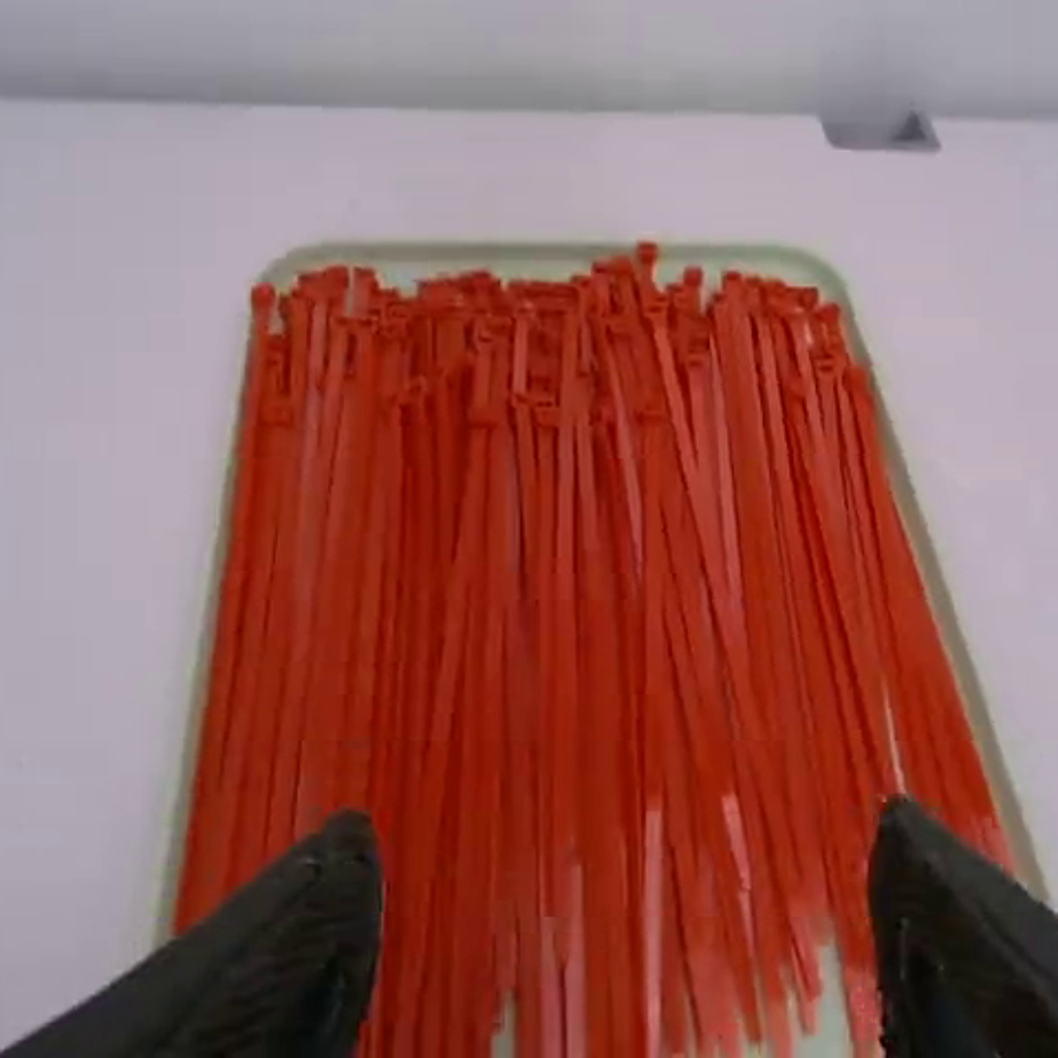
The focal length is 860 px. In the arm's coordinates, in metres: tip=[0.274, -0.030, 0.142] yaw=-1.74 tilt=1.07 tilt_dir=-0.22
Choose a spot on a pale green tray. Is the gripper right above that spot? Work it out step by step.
Pale green tray: at (904, 486)
Spot straight below the gripper: (574, 1021)
Gap right in the image ≈ 0.127 m
Gap up in the image ≈ 0.188 m
Image right, in the arm's axes = (cos(yaw), sin(yaw)) = (cos(-1.74), sin(-1.74)) = (-0.168, -0.986)
Image up, in the arm's axes = (-sin(yaw), cos(yaw)) = (0.986, -0.168)
Move = gap right · image right + gap up · image up = 0.127 · (-0.168, -0.986) + 0.188 · (0.986, -0.168) = (0.164, -0.157) m
New position = tip + move = (0.274, -0.030) + (0.164, -0.157) = (0.438, -0.187) m
Length of the move = √(0.164² + (-0.157)²) = 0.227 m
Lined up (within 0.02 m)? 0.227 ≥ 0.02, so no
